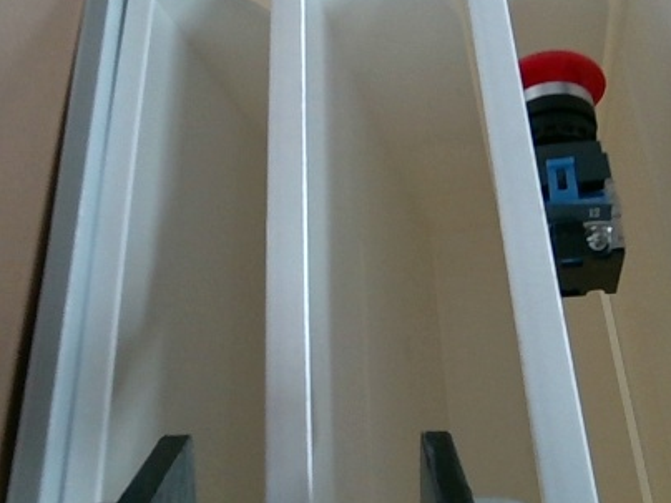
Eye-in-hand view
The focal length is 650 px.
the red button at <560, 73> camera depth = 21.1 cm
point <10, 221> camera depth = 20.2 cm
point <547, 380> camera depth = 15.8 cm
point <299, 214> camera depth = 19.1 cm
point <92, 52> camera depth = 23.8 cm
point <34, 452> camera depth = 18.8 cm
